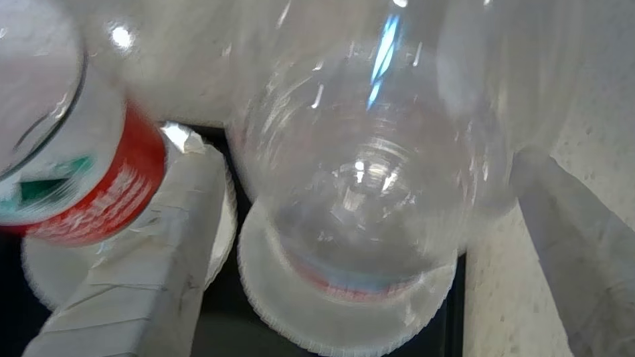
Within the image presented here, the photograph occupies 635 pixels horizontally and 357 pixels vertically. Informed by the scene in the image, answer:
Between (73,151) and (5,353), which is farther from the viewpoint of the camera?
(5,353)

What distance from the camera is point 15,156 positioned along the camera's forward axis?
11.1 centimetres

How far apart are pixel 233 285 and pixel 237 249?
1.7 cm

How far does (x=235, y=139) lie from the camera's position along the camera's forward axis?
0.24 metres

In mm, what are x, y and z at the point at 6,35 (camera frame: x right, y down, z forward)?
(-75, -34, 106)

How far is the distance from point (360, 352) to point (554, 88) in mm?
188

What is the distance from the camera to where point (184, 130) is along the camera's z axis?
0.23 meters

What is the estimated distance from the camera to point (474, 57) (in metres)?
0.24

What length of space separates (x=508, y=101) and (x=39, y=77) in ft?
0.70

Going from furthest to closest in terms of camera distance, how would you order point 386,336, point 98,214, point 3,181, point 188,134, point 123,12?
1. point 123,12
2. point 188,134
3. point 386,336
4. point 98,214
5. point 3,181

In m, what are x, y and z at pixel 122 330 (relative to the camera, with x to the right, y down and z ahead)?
(-0.031, 0.024, 0.068)

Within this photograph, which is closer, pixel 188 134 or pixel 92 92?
pixel 92 92

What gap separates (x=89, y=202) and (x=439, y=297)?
146 millimetres

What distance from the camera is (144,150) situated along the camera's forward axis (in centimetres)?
15.2

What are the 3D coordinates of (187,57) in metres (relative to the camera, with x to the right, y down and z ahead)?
(-0.081, -0.075, 0.271)

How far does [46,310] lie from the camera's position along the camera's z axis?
0.20 m

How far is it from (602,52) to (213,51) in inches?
9.48

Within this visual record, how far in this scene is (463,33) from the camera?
24.6 cm

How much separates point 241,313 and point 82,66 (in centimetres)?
12.2

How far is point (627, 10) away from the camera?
0.889ft

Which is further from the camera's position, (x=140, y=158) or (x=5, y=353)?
(x=5, y=353)

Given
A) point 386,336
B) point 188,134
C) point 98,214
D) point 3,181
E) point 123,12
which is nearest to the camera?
point 3,181

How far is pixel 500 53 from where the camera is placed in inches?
9.54
